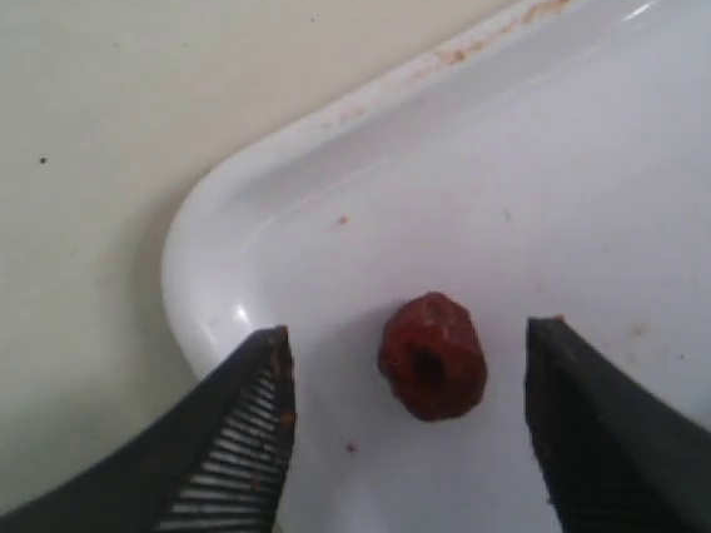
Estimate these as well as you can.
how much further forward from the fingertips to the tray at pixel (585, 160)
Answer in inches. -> Something like 1.6 inches.
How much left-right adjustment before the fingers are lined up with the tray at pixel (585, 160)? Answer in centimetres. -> Maybe 4.2 centimetres right.
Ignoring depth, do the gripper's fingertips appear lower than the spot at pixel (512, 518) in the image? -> No.
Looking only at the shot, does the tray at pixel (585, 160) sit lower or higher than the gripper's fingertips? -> In the shot, the tray at pixel (585, 160) appears higher than the gripper's fingertips.
